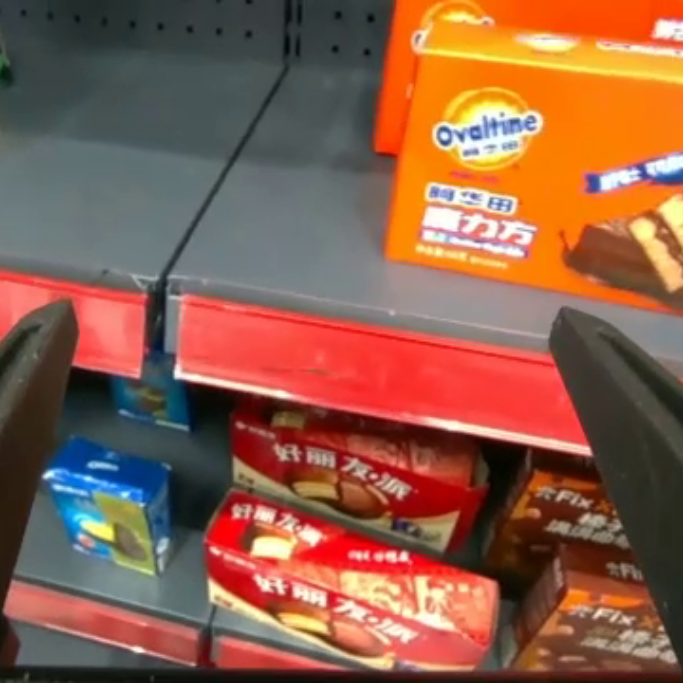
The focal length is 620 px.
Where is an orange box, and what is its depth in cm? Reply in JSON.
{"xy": [608, 156], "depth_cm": 24.7}
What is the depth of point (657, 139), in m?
0.237
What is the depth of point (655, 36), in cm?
31.6
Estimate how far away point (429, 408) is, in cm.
28.0
